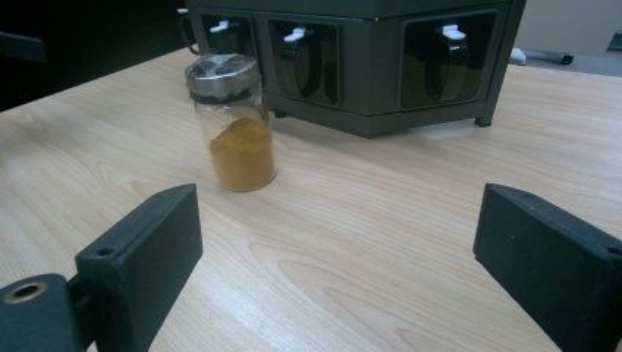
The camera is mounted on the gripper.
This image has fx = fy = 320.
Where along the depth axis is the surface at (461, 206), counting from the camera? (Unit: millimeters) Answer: 257 mm
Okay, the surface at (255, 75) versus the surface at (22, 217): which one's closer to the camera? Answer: the surface at (255, 75)
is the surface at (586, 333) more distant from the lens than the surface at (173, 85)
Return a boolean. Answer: false
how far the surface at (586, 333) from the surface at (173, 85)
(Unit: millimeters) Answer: 561 mm
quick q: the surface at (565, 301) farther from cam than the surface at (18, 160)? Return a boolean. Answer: false
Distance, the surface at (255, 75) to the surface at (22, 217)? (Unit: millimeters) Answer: 249 mm
